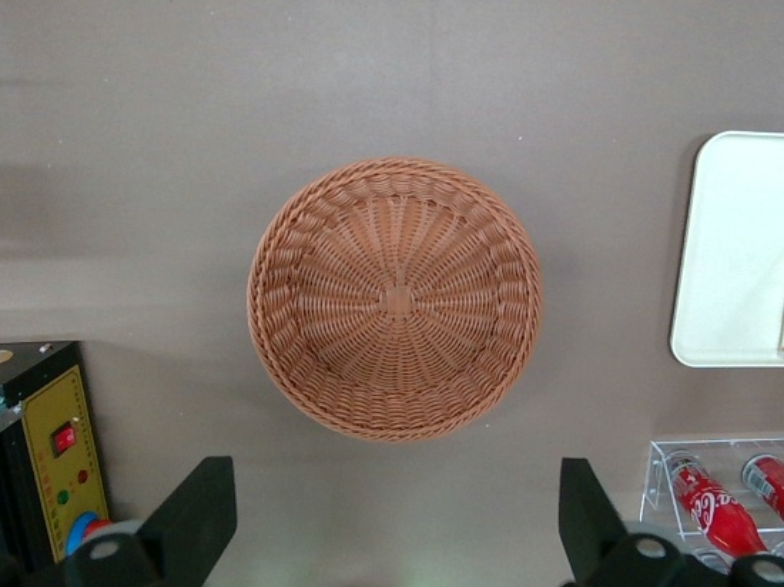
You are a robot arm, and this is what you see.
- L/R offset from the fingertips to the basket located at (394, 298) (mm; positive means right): -37
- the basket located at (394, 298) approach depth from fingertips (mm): 427
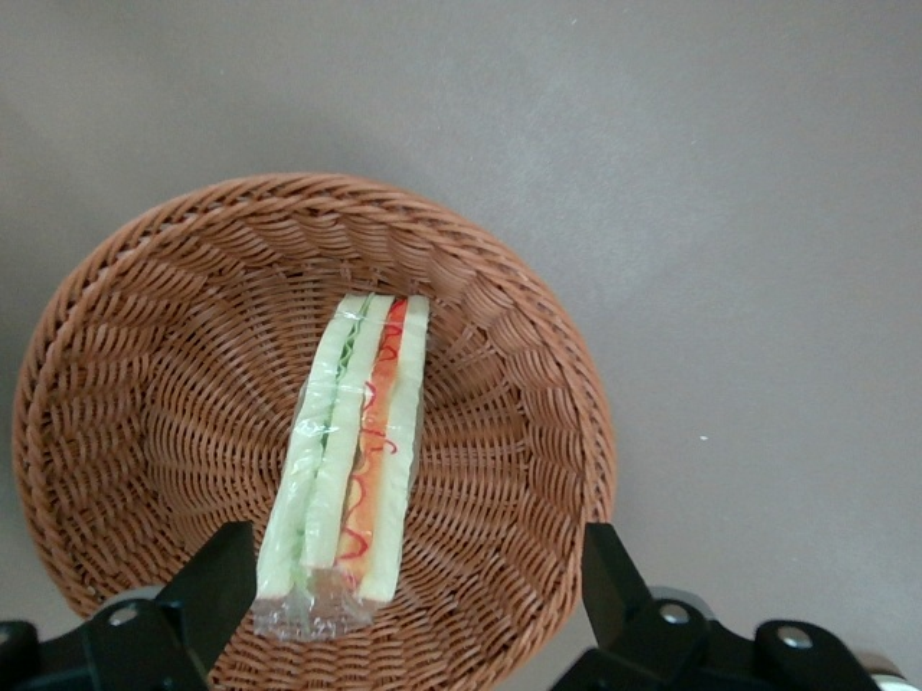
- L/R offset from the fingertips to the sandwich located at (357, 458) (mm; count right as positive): -30
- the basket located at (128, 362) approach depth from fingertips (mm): 136
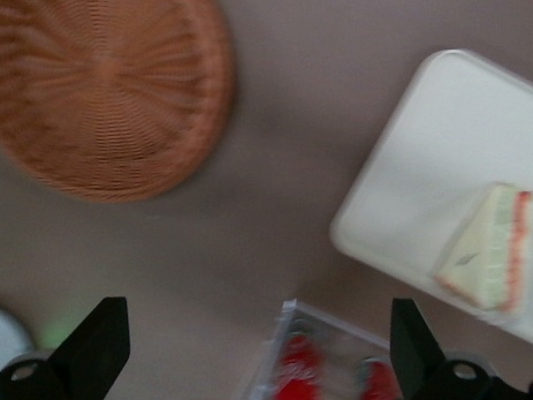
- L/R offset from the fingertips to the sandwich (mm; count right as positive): 218
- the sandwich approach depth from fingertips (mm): 294
